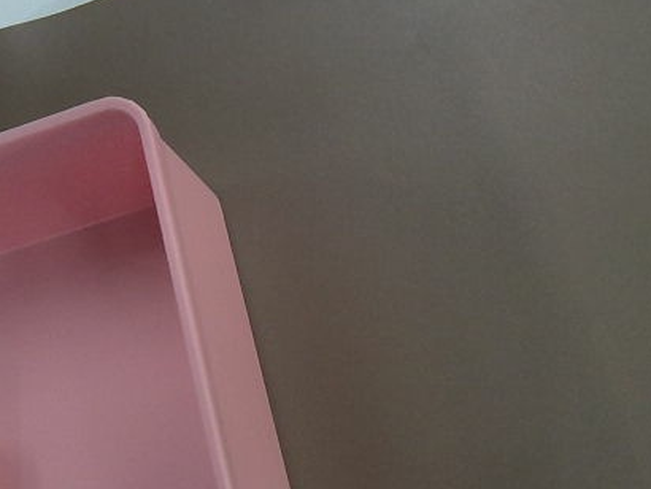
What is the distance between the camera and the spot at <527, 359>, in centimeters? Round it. 31
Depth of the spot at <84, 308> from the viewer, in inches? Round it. 13
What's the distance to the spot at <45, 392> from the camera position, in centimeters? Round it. 34
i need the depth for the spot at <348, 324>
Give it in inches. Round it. 13
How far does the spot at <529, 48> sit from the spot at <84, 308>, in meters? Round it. 0.24
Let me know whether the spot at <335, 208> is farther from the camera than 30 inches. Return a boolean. false
